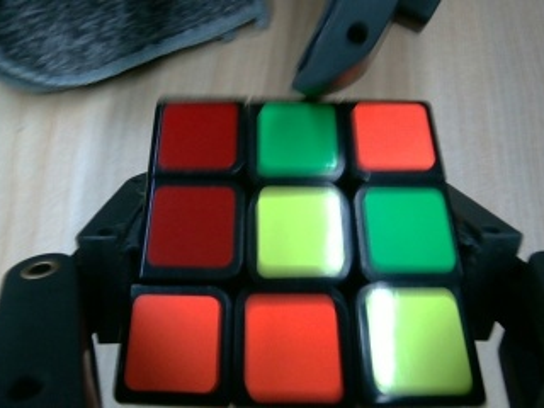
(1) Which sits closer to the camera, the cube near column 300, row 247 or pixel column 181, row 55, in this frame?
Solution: The cube near column 300, row 247
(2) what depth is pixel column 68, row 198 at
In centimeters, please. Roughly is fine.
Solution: Roughly 13 centimeters
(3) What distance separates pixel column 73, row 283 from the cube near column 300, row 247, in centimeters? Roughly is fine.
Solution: Roughly 3 centimeters
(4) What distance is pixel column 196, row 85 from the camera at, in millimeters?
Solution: Roughly 148 millimeters
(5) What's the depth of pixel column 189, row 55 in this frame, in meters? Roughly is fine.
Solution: Roughly 0.15 meters
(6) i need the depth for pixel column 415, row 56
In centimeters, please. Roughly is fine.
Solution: Roughly 15 centimeters
